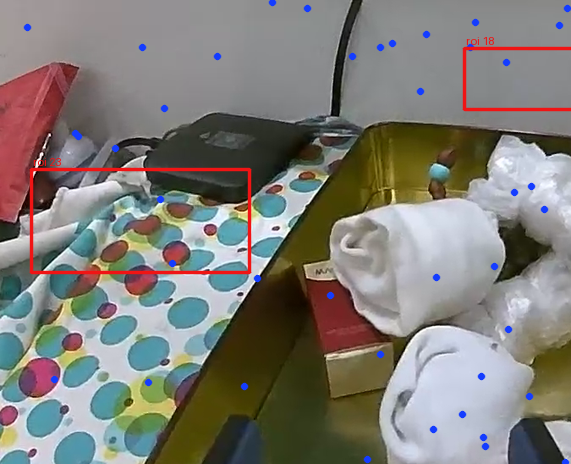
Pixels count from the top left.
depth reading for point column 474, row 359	6.2 inches
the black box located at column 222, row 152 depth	15.7 inches
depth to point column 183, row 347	10.5 inches
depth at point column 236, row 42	17.0 inches
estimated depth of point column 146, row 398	9.5 inches
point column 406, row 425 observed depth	6.0 inches
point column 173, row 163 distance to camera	15.7 inches
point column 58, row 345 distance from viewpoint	11.1 inches
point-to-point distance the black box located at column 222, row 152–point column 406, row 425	11.4 inches
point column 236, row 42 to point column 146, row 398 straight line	12.1 inches
